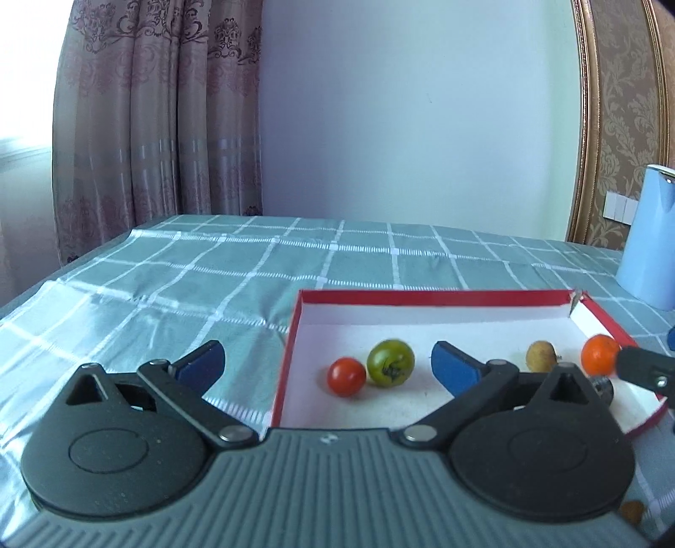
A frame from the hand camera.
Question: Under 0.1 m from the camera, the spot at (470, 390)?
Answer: Yes

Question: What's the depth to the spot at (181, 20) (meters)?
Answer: 0.700 m

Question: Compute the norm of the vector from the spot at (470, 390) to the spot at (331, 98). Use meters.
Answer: 1.213 m

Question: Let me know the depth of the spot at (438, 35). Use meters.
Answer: 0.849 m

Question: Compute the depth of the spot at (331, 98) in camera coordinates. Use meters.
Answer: 1.083 m

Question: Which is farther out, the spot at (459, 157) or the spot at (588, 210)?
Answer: The spot at (459, 157)

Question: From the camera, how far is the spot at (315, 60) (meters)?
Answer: 1.040 m

